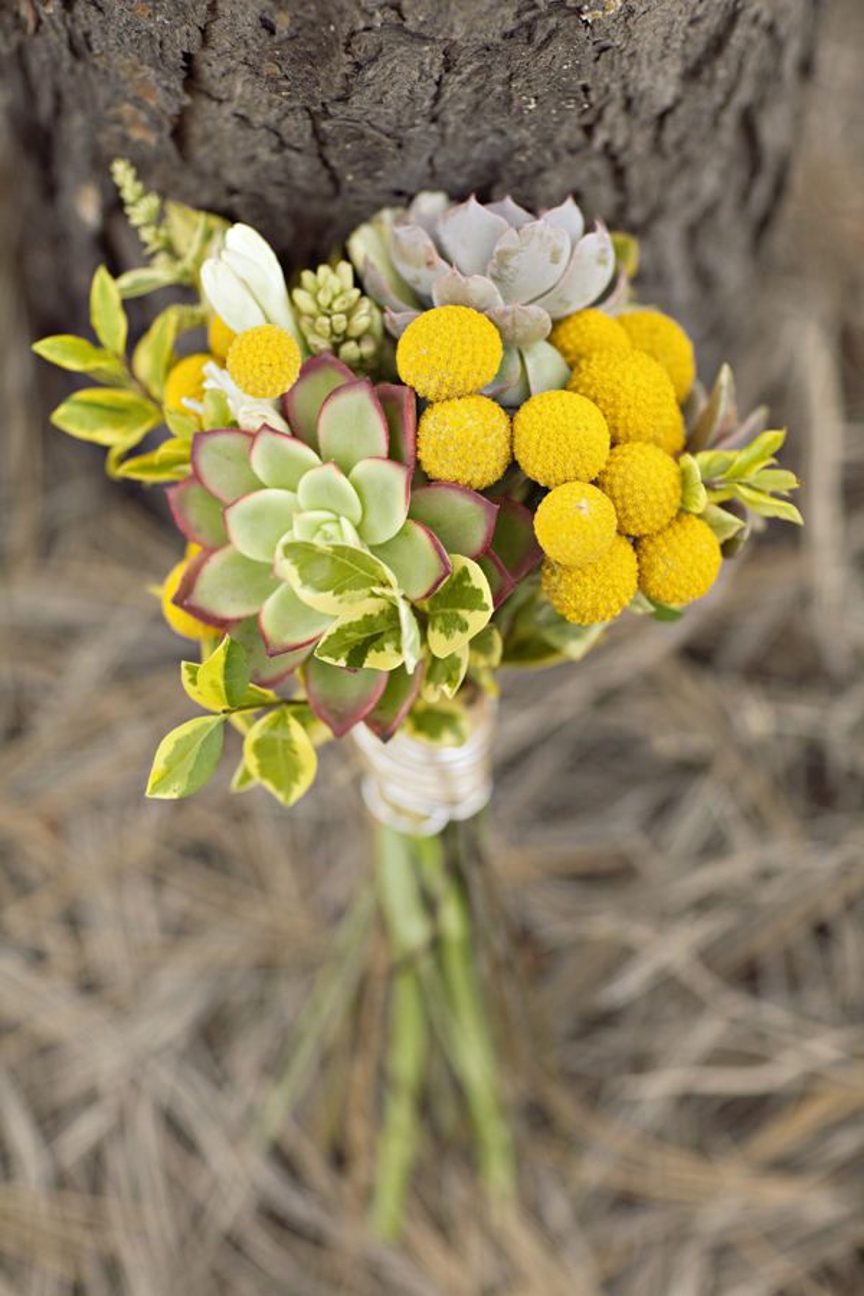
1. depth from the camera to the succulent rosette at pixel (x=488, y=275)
463 mm.
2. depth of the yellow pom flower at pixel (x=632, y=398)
455 mm.
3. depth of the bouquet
442 mm.
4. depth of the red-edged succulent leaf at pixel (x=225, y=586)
458 mm.
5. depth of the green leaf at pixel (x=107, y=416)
526 mm.
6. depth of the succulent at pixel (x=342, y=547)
431 mm.
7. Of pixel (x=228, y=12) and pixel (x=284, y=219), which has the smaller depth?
Pixel (x=228, y=12).
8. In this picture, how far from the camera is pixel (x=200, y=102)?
510 mm.
